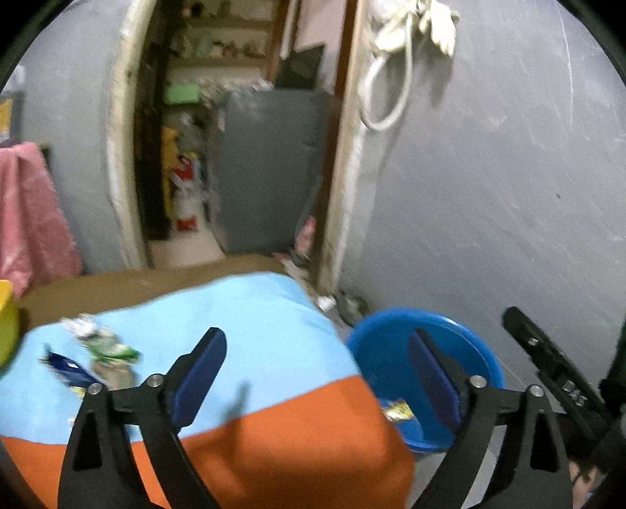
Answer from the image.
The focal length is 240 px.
the point at (x=274, y=291) depth from viewpoint (mm):
235
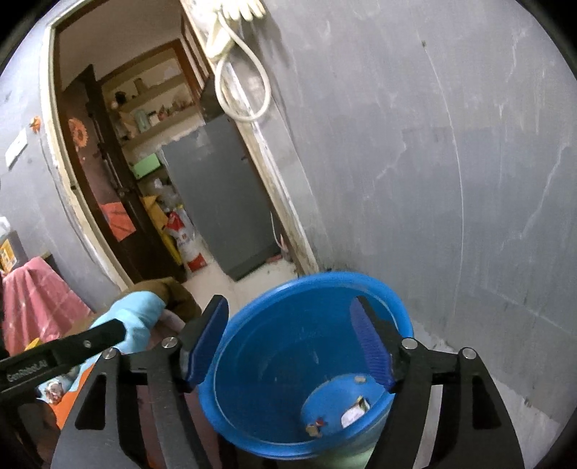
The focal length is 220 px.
the point at (x=110, y=221) depth from viewpoint (mm):
1193
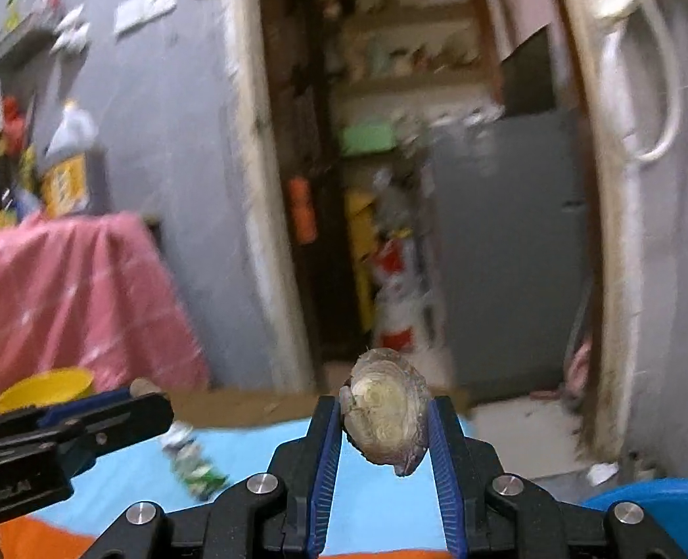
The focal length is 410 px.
the point at (x=37, y=333) depth from viewpoint (mm):
438
